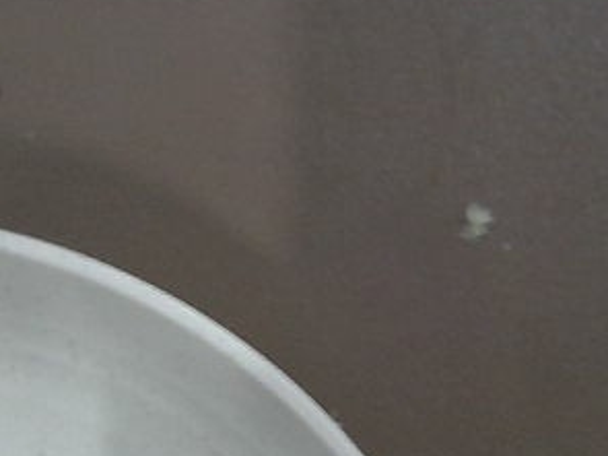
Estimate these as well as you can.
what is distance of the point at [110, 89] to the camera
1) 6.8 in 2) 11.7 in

1

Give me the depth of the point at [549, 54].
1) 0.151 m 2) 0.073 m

1

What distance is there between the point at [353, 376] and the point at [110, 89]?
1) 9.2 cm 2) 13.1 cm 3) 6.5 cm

3

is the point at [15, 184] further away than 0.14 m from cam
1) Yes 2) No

1

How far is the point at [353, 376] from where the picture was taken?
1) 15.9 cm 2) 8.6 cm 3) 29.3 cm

1

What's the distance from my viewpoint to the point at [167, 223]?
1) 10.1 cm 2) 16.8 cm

2

